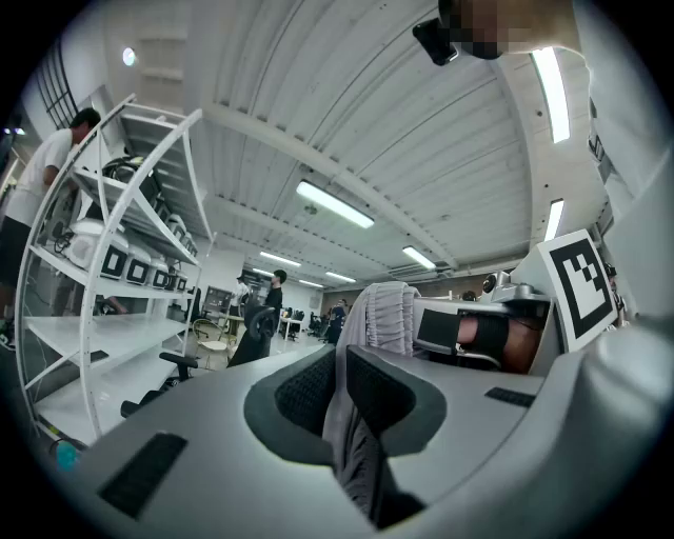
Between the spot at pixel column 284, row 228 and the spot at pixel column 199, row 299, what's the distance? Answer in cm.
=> Approx. 295.4 cm.
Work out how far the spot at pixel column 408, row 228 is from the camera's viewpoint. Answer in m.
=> Approx. 2.593 m.
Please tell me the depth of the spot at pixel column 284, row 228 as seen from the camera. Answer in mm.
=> Approx. 3381 mm.
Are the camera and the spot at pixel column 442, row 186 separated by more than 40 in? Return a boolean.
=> True
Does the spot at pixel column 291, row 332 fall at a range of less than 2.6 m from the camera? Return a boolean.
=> False
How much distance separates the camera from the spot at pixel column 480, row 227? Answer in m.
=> Approx. 2.320 m.
